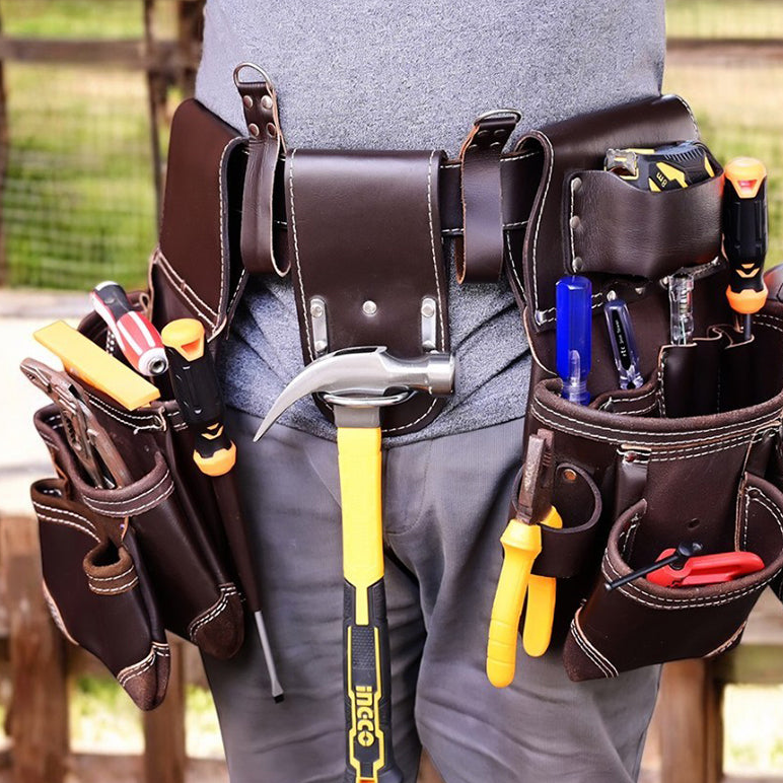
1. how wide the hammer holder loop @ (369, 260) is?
0.11 m
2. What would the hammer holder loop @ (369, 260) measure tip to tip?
0.20 m
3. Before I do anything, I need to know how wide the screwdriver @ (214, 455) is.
0.03 m
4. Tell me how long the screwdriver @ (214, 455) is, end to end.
0.28 m
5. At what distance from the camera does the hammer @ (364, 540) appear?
1.54 m
